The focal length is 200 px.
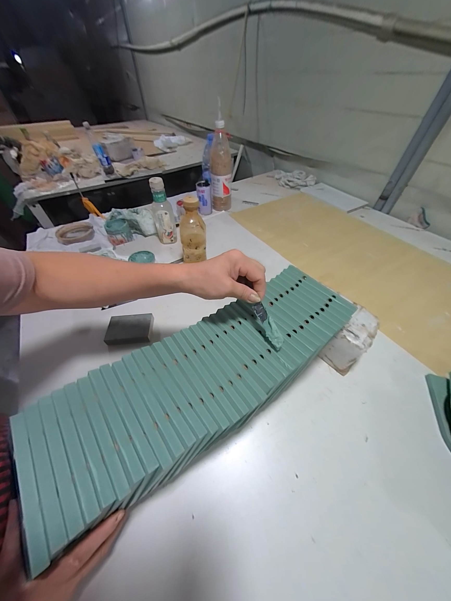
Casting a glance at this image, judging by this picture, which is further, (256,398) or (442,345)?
(442,345)

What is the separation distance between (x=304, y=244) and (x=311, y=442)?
609 mm

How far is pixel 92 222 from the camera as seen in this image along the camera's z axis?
0.84 m

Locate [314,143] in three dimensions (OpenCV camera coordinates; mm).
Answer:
(614, -1087, 1410)

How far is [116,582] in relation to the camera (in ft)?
0.80

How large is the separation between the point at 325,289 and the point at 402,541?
1.222 ft

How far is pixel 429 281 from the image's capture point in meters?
0.59

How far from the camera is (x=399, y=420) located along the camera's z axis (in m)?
0.36

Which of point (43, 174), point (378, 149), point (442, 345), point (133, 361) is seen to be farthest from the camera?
point (43, 174)

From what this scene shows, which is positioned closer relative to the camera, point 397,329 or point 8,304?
point 8,304

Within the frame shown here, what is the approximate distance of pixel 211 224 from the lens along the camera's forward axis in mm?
799

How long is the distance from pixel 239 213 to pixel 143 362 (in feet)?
2.58

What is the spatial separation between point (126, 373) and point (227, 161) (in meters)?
0.87

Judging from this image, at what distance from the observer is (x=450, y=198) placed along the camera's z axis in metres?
0.73

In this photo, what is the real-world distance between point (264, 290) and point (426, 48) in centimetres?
103.1

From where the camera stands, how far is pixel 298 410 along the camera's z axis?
37.7 centimetres

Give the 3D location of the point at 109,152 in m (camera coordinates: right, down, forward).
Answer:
(-0.812, -1.036, 1.400)

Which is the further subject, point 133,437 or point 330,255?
point 330,255

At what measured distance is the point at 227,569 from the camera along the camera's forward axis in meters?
0.25

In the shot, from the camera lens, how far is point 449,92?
61.8 centimetres

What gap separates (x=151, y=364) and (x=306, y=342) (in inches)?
9.10

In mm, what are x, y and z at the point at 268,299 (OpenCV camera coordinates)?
(76, -2, 354)

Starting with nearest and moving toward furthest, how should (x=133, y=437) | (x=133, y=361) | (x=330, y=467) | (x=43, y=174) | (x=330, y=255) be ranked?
(x=133, y=437) < (x=133, y=361) < (x=330, y=467) < (x=330, y=255) < (x=43, y=174)
